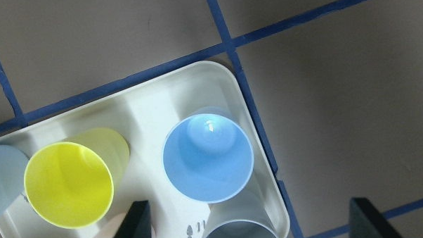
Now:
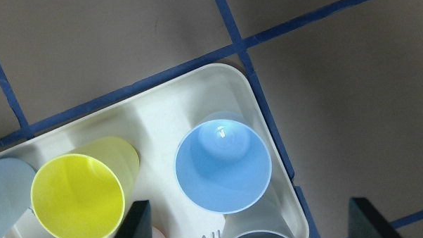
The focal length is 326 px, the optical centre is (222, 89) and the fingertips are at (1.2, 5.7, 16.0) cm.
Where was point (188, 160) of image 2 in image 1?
[176, 152]
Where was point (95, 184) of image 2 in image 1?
[86, 171]
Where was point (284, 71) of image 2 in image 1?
[271, 70]
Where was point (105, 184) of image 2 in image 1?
[95, 172]
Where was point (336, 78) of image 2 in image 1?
[320, 79]
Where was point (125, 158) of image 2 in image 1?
[116, 148]
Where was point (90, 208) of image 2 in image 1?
[80, 194]
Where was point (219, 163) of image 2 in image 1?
[206, 155]
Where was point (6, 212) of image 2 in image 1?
out of view
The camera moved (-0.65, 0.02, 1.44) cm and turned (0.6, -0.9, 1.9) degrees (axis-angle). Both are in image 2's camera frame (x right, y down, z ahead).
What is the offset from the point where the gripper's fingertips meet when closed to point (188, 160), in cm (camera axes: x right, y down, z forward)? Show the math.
Match in image 1: (176, 152)
Lens distortion: small
With the camera's turn undone = (176, 152) rotated by (-0.6, 0.9, -1.9) degrees = (183, 157)
Shift in x = 183 - 188 = -5 px, too small to triangulate
Estimated depth ≈ 29.0 cm
Right of the camera = (x - centre x) × depth / focal length = (188 - 222) × 29.0 / 326 = -3.0 cm
Down from the camera = (y - centre y) × depth / focal length = (160 - 89) × 29.0 / 326 = 6.3 cm
From the fingertips = (right, down, depth) - fingertips = (-3.0, 6.3, 29.0) - (1.2, 5.7, 16.0) = (-4.2, 0.6, 13.0) cm
Between the fingers? no
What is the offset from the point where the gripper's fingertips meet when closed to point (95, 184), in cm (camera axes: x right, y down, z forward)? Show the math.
Match in image 1: (86, 171)
Lens distortion: small
With the camera's turn undone = (86, 171) rotated by (-0.6, 0.9, -1.9) degrees = (94, 178)
Shift in y = 178 - 184 = -6 px, too small to triangulate
Estimated depth ≈ 31.9 cm
Right of the camera = (x - centre x) × depth / focal length = (95 - 222) × 31.9 / 326 = -12.4 cm
Down from the camera = (y - centre y) × depth / focal length = (184 - 89) × 31.9 / 326 = 9.3 cm
From the fingertips = (right, down, depth) - fingertips = (-12.4, 9.3, 31.9) - (1.2, 5.7, 16.0) = (-13.6, 3.6, 15.9) cm
Between the fingers? no
